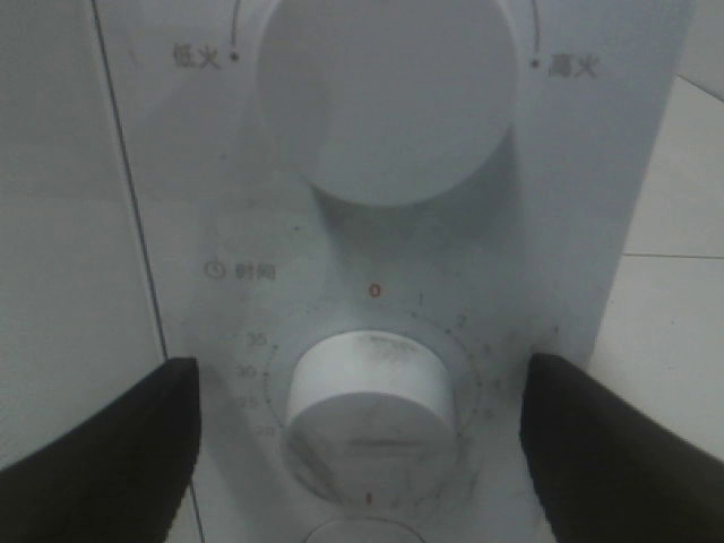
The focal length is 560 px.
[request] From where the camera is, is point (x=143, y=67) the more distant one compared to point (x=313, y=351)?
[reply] No
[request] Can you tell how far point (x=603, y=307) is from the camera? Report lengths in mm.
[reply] 115 mm
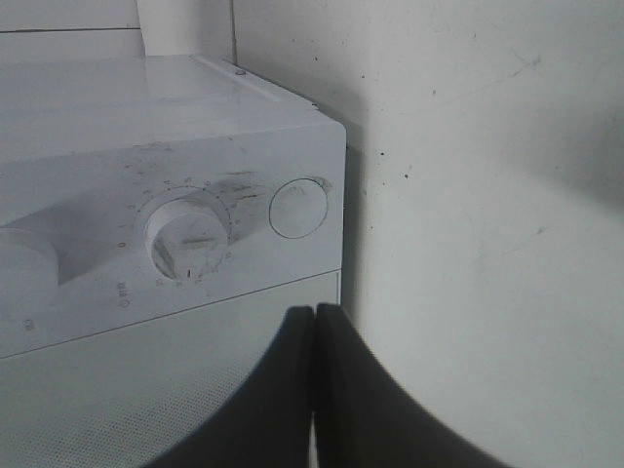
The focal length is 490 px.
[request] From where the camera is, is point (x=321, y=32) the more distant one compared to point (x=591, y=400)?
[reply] Yes
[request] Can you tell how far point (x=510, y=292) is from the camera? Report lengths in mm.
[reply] 199 mm
